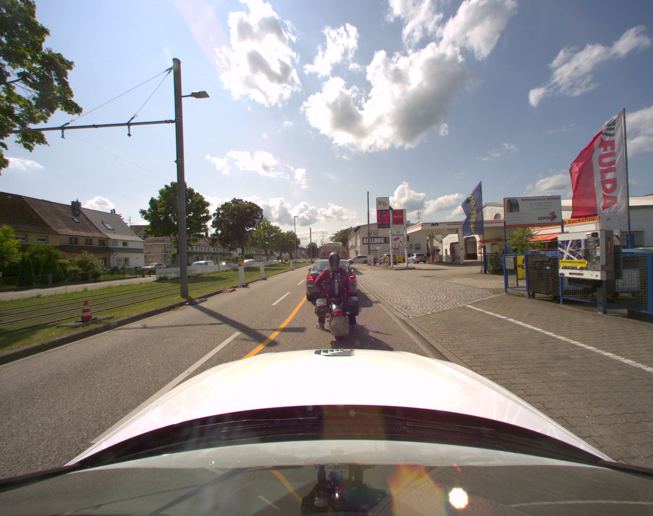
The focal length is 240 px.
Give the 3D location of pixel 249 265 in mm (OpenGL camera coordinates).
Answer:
(-14452, -1517, -43092)

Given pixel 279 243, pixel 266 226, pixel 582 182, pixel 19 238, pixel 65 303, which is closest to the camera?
pixel 582 182

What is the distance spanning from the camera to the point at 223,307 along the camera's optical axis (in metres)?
8.07

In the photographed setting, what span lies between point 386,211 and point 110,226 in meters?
43.8

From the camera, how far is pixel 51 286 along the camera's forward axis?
20143mm

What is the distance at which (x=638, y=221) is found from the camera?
2032 centimetres

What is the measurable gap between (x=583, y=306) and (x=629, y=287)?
5.70ft

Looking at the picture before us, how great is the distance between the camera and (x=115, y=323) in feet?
20.6

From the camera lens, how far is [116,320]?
6.44 meters

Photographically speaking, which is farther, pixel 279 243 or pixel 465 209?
pixel 279 243

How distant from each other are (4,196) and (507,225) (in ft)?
159

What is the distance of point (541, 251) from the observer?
7076 millimetres

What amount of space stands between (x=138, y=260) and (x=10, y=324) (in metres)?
42.3

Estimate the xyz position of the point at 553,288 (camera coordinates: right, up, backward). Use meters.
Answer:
(6.04, -0.87, -6.65)

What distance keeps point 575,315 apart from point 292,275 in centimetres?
1816

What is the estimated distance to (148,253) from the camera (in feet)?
142

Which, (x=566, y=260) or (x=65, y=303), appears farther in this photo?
(x=65, y=303)

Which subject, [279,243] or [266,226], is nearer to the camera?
[266,226]

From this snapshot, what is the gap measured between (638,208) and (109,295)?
38.6m

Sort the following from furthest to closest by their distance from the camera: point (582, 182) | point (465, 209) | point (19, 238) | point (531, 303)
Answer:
point (19, 238) > point (465, 209) > point (582, 182) > point (531, 303)

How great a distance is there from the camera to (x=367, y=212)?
36.8 meters

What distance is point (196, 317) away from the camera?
6.90 metres

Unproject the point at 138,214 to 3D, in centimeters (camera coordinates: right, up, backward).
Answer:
(-1830, 399, -2321)
